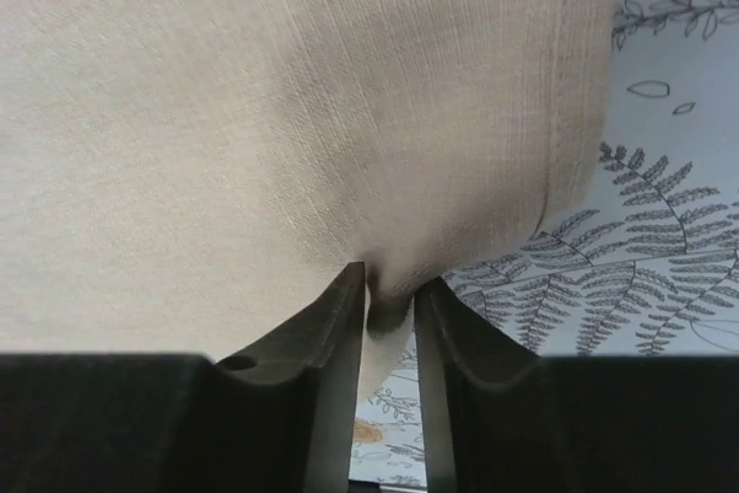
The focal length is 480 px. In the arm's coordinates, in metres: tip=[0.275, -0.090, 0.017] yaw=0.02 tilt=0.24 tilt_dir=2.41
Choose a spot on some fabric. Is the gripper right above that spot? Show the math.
Fabric: pixel (254, 101)
Going straight down, the gripper lands at: (388, 272)
Error right in the image ≈ -0.037 m
Error up in the image ≈ 0.052 m
Image right, in the arm's axes = (cos(yaw), sin(yaw)) = (cos(0.02), sin(0.02)) = (1.000, 0.020)
Image up, in the arm's axes = (-sin(yaw), cos(yaw)) = (-0.020, 1.000)
Move = error right * image right + error up * image up = -0.037 * (1.000, 0.020) + 0.052 * (-0.020, 1.000) = (-0.038, 0.051) m
New position = tip + move = (0.275, -0.090) + (-0.038, 0.051) = (0.237, -0.039) m
Distance to move = sqrt((-0.038)^2 + 0.051^2) = 0.064 m
Lined up (within 0.02 m)? 0.064 >= 0.02, so no
